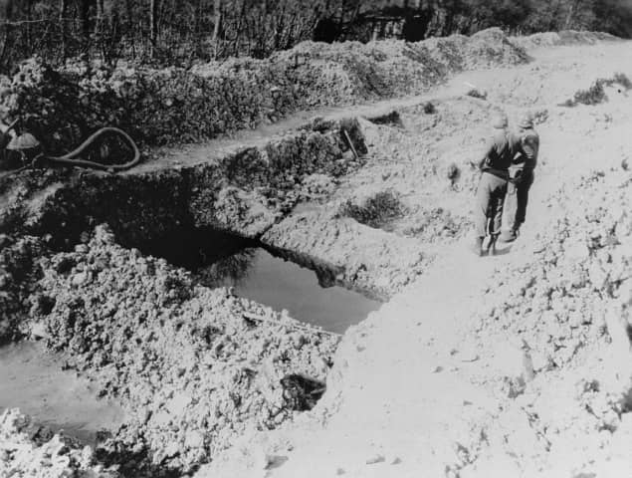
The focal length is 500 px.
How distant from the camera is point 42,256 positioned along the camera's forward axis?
23.5ft

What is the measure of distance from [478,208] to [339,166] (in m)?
4.92

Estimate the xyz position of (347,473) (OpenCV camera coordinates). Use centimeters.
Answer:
(28, 206, 437)

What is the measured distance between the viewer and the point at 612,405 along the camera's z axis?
4730mm

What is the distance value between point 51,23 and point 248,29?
5506mm

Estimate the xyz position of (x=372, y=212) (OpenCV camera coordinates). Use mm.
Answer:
(1139, -529, 10000)

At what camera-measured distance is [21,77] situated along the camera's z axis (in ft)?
28.7

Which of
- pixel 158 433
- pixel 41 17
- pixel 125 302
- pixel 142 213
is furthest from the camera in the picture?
pixel 41 17

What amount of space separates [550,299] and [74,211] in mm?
7047

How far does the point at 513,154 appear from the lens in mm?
6781

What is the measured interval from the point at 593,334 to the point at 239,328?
4104 millimetres

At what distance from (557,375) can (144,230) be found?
686 cm

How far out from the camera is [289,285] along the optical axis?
27.5 ft

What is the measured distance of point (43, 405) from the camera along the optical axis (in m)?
5.84

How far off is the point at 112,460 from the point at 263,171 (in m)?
6.59

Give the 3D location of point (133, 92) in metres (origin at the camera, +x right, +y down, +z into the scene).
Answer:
(-3.72, -3.00, 10.17)

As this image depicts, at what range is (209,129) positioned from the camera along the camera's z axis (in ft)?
36.5

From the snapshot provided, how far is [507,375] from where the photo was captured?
5219 mm

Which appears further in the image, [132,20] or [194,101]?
[132,20]

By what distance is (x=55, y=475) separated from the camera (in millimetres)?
4340

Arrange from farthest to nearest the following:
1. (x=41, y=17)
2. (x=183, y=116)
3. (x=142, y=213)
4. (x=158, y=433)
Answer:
(x=41, y=17) > (x=183, y=116) > (x=142, y=213) > (x=158, y=433)

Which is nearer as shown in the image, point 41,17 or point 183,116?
point 183,116

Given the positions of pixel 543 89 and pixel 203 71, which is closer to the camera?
pixel 203 71
